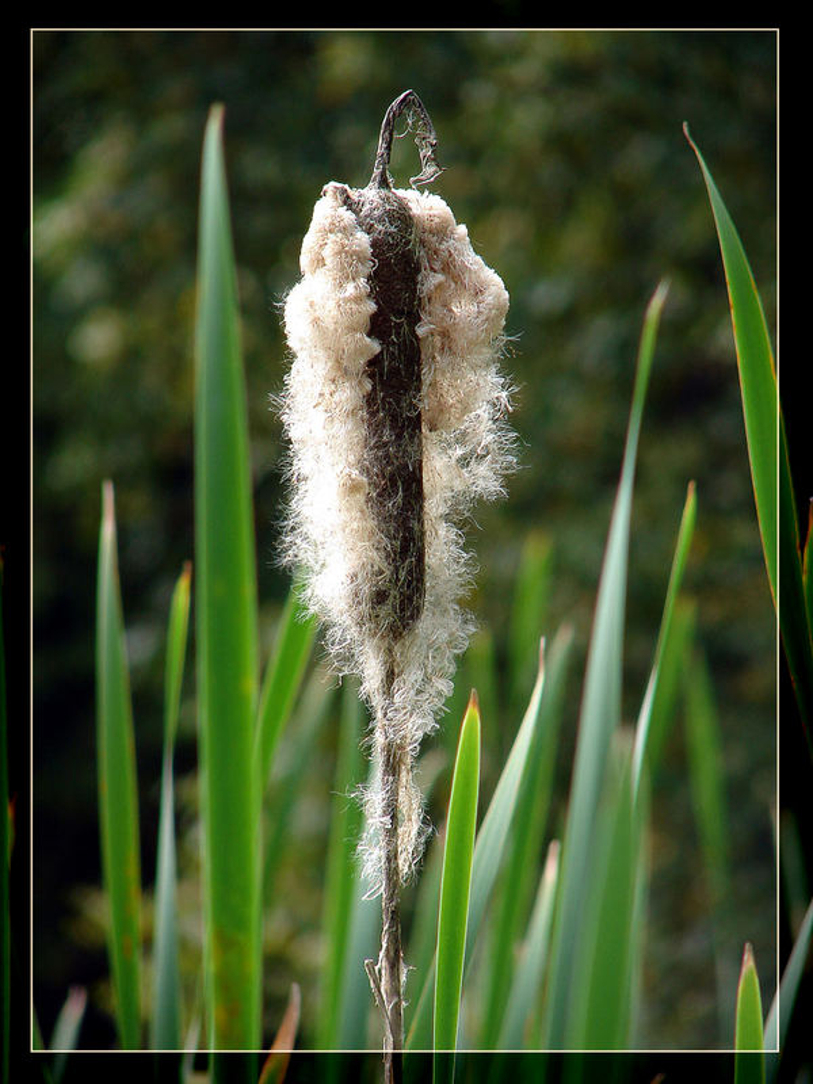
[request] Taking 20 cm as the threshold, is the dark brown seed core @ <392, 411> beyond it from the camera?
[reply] Yes
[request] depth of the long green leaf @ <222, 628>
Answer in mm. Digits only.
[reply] 410
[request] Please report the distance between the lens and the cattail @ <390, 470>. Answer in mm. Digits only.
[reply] 495
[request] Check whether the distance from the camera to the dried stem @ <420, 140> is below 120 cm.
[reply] Yes
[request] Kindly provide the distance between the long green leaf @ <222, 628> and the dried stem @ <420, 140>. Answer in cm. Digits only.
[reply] 21.6
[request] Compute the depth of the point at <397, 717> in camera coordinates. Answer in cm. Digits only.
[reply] 52.4
